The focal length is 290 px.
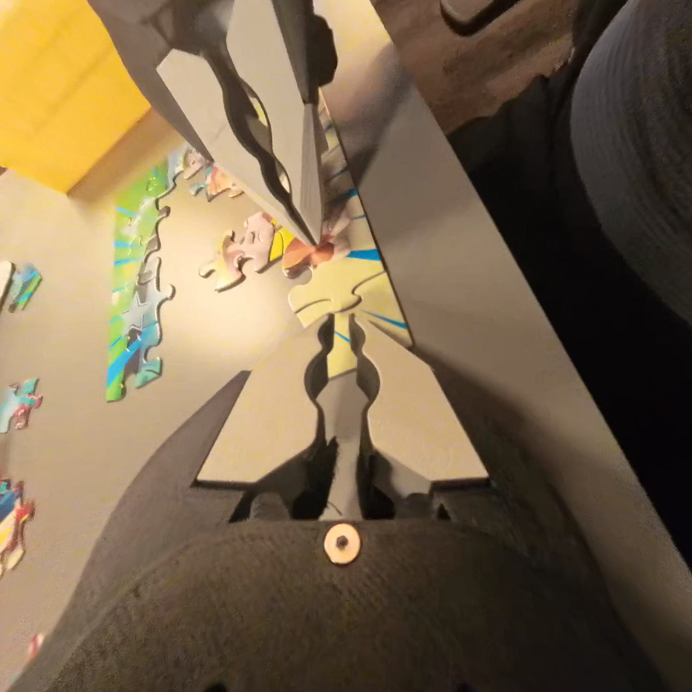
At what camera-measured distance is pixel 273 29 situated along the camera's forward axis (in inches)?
4.71

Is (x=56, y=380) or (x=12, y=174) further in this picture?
(x=12, y=174)

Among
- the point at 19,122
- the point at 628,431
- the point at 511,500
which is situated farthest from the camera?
the point at 19,122

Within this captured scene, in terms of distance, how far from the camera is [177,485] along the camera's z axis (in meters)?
0.06

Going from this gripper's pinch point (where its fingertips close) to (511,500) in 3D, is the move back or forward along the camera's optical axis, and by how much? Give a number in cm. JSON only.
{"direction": "back", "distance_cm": 9.1}

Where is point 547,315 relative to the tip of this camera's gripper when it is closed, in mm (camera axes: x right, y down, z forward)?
(134, -5, 41)

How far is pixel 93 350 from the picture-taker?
0.25 meters

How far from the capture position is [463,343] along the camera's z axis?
13.3 cm

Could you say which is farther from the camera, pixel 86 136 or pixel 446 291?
pixel 86 136

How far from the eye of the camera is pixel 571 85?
0.21 m

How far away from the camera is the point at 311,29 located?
0.12 m

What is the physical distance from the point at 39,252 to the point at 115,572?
1.532 ft

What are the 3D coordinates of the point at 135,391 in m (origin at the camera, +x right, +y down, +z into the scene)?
(-0.156, 0.034, 0.215)

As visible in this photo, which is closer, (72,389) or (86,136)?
(72,389)

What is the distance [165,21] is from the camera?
12.4 centimetres

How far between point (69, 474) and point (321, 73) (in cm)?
31.6

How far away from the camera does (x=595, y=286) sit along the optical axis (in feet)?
0.59

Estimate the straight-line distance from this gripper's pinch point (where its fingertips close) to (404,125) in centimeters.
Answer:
12.7

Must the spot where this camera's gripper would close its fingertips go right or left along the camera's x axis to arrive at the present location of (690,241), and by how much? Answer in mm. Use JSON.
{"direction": "right", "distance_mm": 157}

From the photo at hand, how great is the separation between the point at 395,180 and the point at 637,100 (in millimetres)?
117

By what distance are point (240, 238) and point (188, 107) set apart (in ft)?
0.27

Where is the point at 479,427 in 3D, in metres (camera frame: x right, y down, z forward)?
(0.035, 0.022, 0.077)

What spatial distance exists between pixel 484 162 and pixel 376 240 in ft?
0.45

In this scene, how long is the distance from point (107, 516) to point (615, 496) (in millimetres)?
275

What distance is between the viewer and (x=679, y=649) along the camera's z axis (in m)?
0.09

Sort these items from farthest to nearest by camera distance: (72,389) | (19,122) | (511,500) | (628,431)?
(19,122), (72,389), (628,431), (511,500)

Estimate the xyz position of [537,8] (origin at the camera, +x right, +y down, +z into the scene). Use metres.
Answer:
(0.591, -1.040, 0.895)
